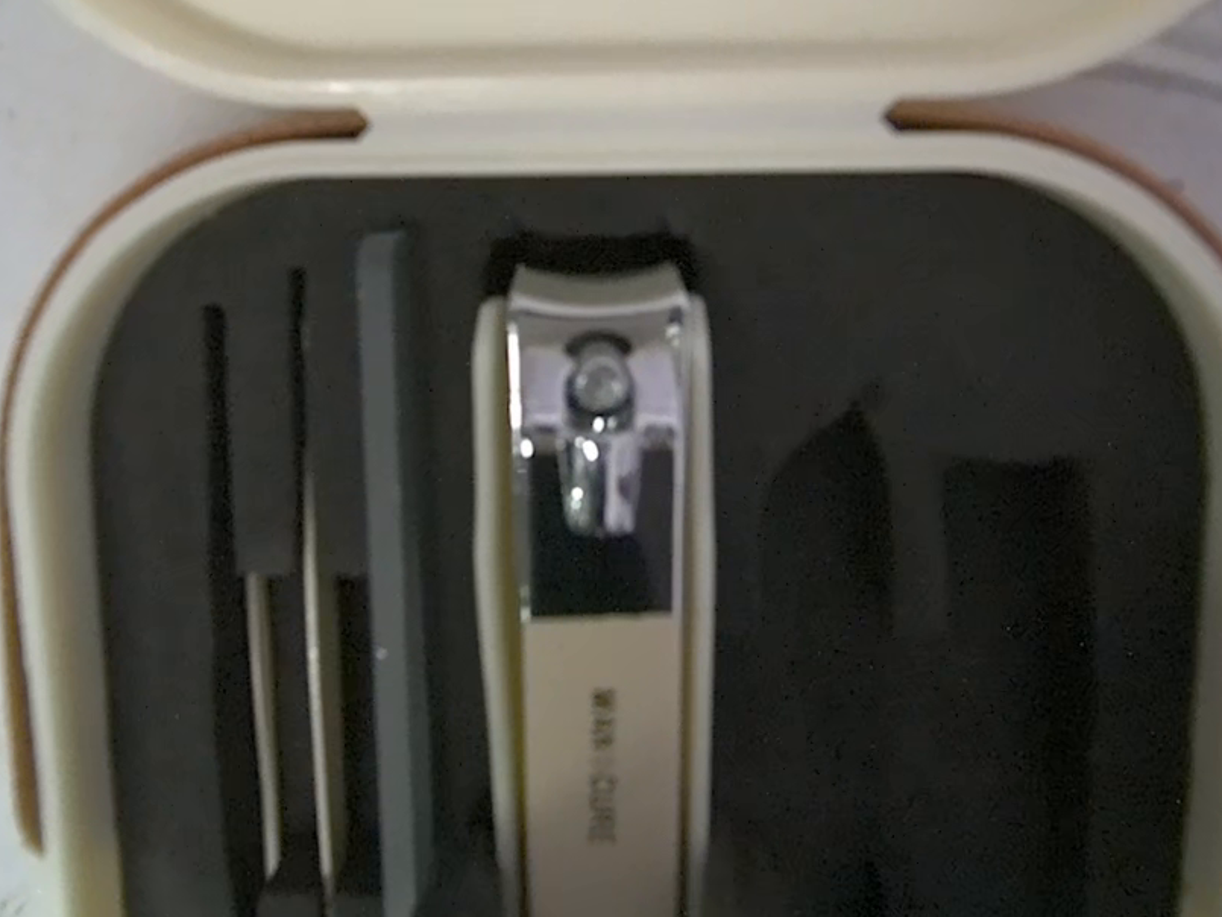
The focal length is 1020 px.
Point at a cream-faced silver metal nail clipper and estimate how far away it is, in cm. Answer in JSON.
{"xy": [586, 352], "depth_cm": 8.2}
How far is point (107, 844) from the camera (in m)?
0.096
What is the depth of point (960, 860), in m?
0.094
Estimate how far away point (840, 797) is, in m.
0.095
